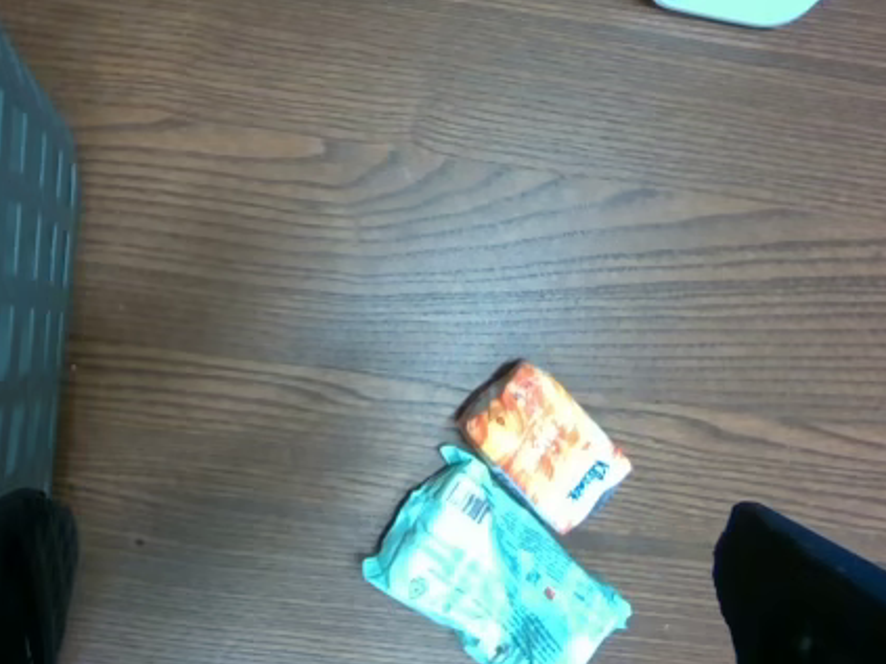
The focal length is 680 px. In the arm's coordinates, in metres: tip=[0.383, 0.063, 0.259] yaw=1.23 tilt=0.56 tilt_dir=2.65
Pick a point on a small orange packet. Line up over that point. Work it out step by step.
Small orange packet: pixel (528, 428)
Going straight down, the gripper lands at: (337, 403)
Error right in the picture ≈ 0.094 m
Error up in the picture ≈ -0.010 m
Picture right, in the arm's axes = (cos(yaw), sin(yaw)) = (cos(1.23), sin(1.23)) = (0.334, 0.942)
Picture up, in the arm's axes = (-sin(yaw), cos(yaw)) = (-0.942, 0.334)
Move = error right * picture right + error up * picture up = 0.094 * (0.334, 0.942) + (-0.010) * (-0.942, 0.334) = (0.041, 0.085) m
Target = tip + move = (0.383, 0.063) + (0.041, 0.085) = (0.424, 0.148) m
Distance to move = sqrt(0.041^2 + 0.085^2) = 0.094 m
Lined up to begin with (within 0.02 m)? 0.094 >= 0.02, so no
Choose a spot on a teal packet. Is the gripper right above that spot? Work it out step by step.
Teal packet: pixel (474, 564)
Going straight down, the gripper lands at: (337, 403)
Error right in the picture ≈ 0.069 m
Error up in the picture ≈ -0.077 m
Picture right, in the arm's axes = (cos(yaw), sin(yaw)) = (cos(1.23), sin(1.23)) = (0.334, 0.942)
Picture up, in the arm's axes = (-sin(yaw), cos(yaw)) = (-0.942, 0.334)
Move = error right * picture right + error up * picture up = 0.069 * (0.334, 0.942) + (-0.077) * (-0.942, 0.334) = (0.096, 0.039) m
Target = tip + move = (0.383, 0.063) + (0.096, 0.039) = (0.479, 0.102) m
Distance to move = sqrt(0.096^2 + 0.039^2) = 0.104 m
Lined up (within 0.02 m)? 0.104 >= 0.02, so no
